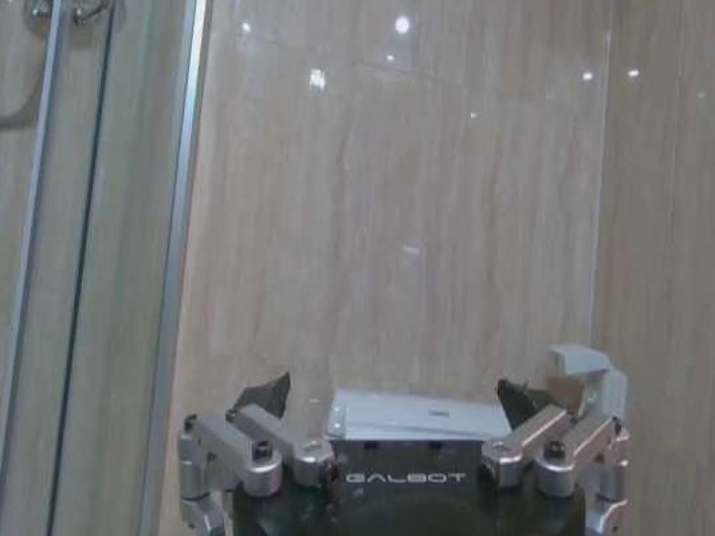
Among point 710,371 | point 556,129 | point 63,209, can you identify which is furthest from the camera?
point 556,129

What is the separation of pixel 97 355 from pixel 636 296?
106.9 centimetres

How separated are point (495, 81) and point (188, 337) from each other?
0.825 metres

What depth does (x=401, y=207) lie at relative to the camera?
0.978m

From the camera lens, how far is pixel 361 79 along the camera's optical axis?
99.9 centimetres

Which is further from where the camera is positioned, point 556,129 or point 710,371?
point 556,129

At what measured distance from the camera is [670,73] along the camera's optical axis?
0.921m

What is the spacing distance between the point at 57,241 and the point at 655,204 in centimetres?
110.2

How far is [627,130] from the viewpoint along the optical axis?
3.433 feet

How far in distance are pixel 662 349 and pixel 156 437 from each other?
1.041m

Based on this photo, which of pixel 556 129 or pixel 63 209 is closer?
pixel 63 209

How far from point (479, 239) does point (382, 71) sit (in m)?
0.371

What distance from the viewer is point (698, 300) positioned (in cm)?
78.9

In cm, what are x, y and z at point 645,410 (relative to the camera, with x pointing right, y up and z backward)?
(61.8, -23.0, -90.2)

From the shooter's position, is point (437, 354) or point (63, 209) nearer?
point (63, 209)

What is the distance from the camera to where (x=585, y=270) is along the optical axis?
100.5cm

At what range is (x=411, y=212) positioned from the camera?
979 millimetres

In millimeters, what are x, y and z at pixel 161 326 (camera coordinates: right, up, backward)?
(-386, -85, -871)

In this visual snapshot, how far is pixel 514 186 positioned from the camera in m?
1.007

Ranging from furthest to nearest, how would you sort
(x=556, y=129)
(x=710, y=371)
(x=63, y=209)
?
1. (x=556, y=129)
2. (x=710, y=371)
3. (x=63, y=209)

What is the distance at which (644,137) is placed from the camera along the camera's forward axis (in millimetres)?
983

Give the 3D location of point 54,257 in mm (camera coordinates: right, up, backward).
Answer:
(-364, 9, -533)

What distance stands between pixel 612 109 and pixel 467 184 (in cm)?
46.8
